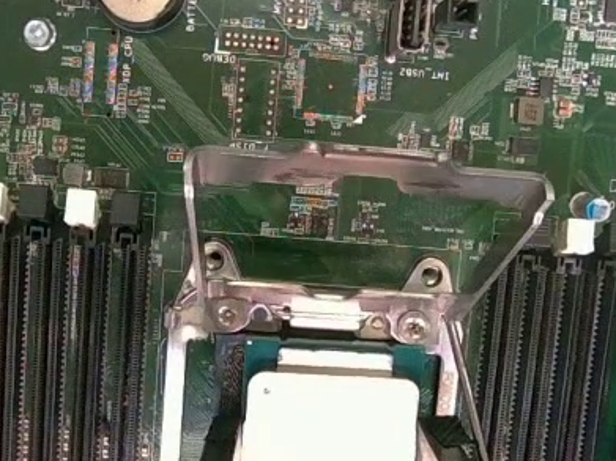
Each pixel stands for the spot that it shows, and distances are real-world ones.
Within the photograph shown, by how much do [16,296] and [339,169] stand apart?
0.087 m

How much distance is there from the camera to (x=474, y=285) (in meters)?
0.164

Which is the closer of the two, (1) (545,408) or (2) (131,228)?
(2) (131,228)

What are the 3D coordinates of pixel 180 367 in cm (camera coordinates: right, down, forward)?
(-3.3, 3.5, 16.1)

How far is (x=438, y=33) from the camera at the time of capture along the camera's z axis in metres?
0.157

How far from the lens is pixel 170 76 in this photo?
0.153m

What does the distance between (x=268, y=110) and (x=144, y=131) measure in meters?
0.032

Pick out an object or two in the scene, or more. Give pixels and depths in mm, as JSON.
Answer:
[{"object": "cpu", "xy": [333, 452], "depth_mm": 151}, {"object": "metal load plate", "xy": [366, 195], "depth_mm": 160}]

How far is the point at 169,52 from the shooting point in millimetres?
152

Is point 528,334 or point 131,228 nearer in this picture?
point 131,228

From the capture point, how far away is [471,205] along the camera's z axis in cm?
16.2

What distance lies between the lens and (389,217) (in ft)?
0.530

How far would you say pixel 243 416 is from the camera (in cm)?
15.3

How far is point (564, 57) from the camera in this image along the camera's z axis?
160 mm

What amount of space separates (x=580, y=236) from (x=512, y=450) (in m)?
0.062

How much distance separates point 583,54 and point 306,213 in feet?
0.271

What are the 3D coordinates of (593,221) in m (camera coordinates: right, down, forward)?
(0.067, -0.002, 0.148)
